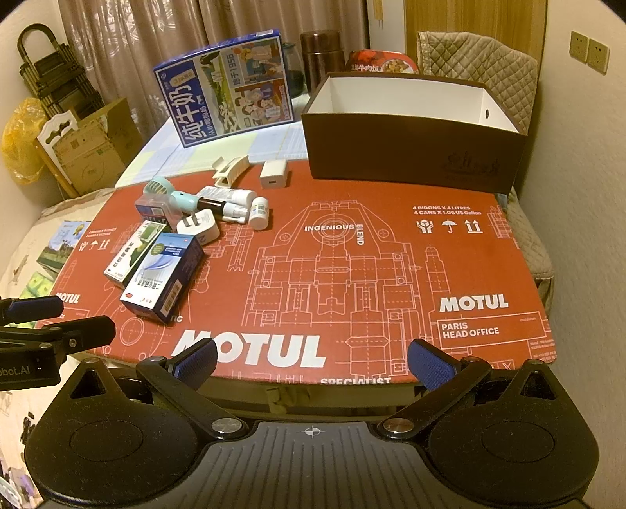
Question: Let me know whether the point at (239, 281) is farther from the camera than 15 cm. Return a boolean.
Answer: True

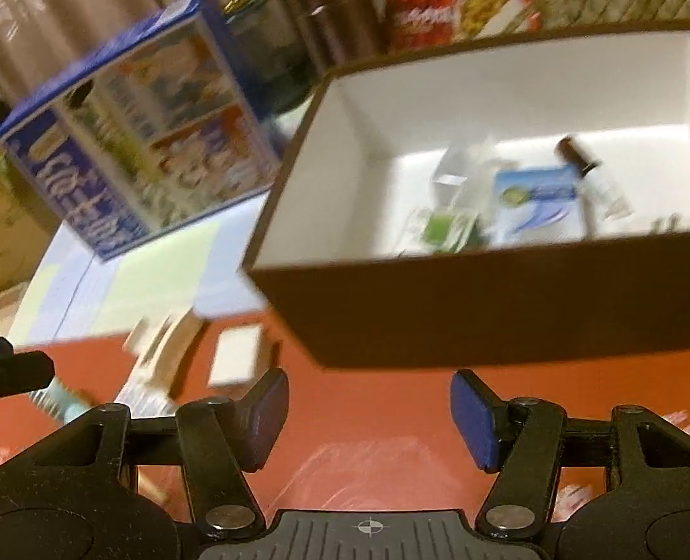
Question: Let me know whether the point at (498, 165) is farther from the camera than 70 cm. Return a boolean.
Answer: False

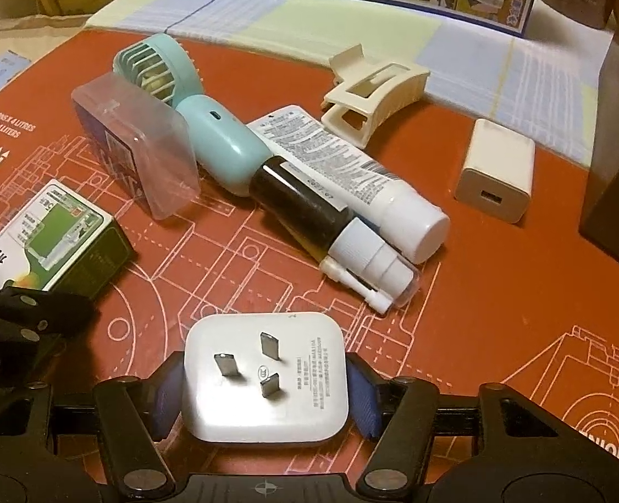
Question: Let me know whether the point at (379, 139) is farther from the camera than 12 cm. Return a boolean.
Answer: True

